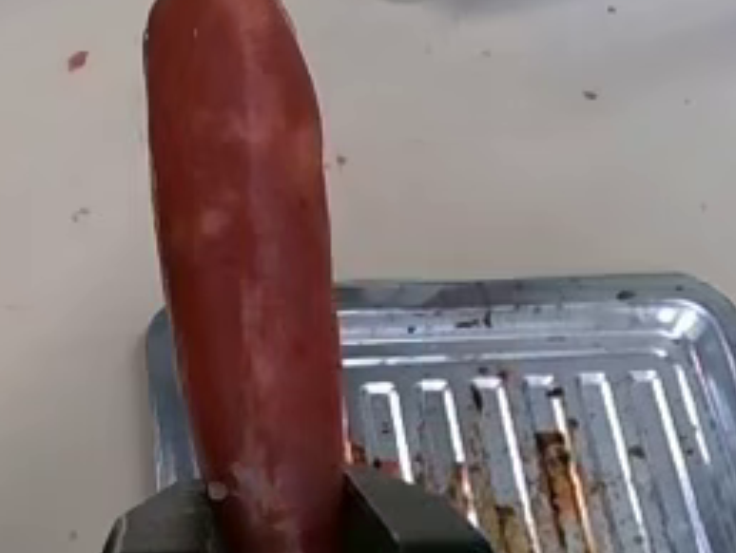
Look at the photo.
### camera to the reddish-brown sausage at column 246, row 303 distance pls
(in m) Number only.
0.09

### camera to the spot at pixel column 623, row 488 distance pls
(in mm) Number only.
242

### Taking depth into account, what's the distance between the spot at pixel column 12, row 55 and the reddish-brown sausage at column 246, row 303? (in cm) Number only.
21

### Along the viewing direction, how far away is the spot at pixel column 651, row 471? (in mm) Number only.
245

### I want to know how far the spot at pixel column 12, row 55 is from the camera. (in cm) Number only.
27

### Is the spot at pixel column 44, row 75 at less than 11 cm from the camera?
No.

